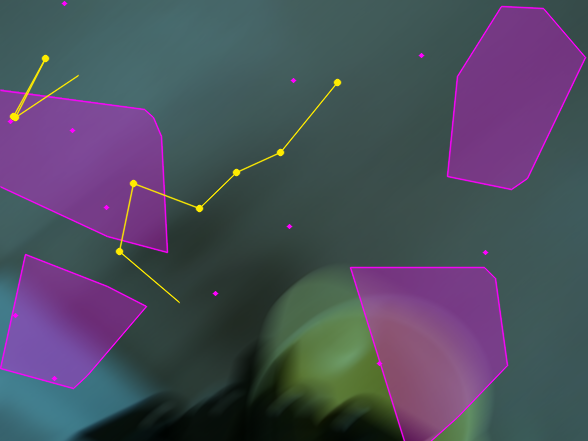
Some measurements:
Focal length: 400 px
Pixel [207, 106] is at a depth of 11.2 inches.
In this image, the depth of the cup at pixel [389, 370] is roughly 7.4 inches.
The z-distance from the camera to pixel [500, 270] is 16.1 inches.
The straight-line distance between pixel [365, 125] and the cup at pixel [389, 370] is 8.0 inches.
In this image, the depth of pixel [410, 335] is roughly 7.1 inches.
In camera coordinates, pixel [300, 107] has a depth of 12.0 inches.
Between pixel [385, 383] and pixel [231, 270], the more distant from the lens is pixel [231, 270].
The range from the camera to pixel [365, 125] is 12.8 inches.
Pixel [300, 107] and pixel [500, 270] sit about 10.7 inches from each other.
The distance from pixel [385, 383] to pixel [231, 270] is 6.6 inches.
